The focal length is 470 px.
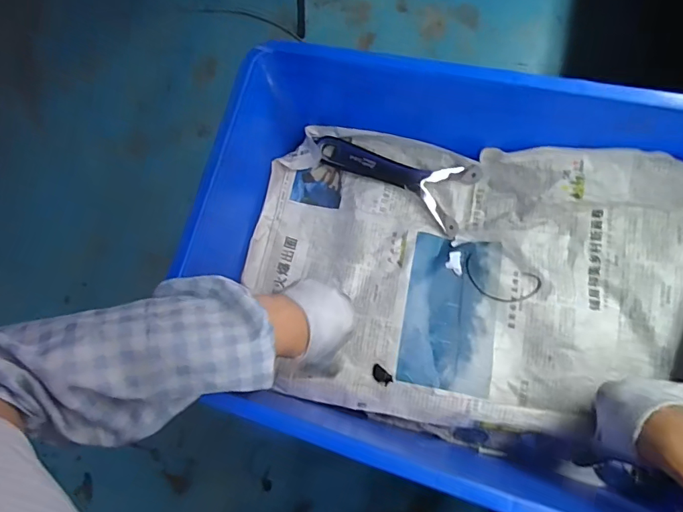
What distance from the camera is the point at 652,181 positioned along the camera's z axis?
47.7 cm

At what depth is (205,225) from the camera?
436mm

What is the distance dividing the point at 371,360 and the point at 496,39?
3.800ft

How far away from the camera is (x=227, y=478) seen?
3.583 ft

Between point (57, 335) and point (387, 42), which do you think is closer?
point (57, 335)

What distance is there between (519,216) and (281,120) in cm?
29.9

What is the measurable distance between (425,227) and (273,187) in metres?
0.193

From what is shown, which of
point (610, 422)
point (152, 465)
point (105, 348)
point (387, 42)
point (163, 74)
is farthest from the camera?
point (163, 74)

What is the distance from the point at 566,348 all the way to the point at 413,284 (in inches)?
6.65

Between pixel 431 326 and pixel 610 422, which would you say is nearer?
pixel 610 422

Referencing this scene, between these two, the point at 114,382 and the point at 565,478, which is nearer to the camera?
the point at 114,382

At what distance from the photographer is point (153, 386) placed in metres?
0.344

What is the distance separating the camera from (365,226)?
0.566m

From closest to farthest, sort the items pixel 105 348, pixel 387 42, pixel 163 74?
pixel 105 348
pixel 387 42
pixel 163 74

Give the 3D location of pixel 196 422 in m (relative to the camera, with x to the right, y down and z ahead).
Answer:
(-0.338, 0.387, 1.080)

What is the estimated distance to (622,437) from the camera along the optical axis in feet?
1.223

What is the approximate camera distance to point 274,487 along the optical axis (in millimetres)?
1099

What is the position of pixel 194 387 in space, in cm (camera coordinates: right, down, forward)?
(-11.3, 10.0, 35.6)

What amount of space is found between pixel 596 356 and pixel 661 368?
0.197 ft

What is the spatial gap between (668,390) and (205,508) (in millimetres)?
1020

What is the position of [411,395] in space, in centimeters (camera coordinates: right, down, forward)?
(7.0, 14.0, 47.5)

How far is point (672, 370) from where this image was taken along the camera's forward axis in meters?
0.475

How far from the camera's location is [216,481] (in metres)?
1.089
